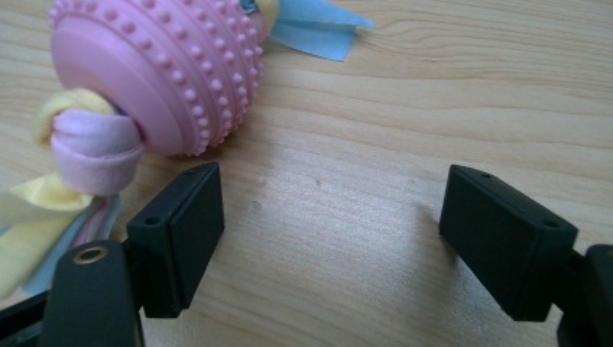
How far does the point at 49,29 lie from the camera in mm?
148

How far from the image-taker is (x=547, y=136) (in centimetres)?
11.9

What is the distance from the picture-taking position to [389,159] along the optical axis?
0.375 ft

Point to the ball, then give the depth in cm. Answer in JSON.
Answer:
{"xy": [159, 73], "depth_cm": 7.5}

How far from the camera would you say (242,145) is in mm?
117

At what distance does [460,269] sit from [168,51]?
102 mm

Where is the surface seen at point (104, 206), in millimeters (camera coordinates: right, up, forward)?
(-55, -9, 86)

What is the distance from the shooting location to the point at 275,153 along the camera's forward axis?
11.5 centimetres

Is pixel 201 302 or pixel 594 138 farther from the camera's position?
pixel 594 138

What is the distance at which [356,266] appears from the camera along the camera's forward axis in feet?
0.318

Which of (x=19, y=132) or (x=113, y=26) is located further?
(x=19, y=132)

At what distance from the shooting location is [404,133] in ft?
0.392

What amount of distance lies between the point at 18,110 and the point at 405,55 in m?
0.162

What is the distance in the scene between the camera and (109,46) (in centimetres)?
7.2

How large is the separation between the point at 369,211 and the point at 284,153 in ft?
0.121

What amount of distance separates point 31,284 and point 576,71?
0.207 metres

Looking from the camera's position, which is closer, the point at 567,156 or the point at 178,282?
the point at 178,282

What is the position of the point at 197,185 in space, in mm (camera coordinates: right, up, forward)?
(-26, -3, 76)
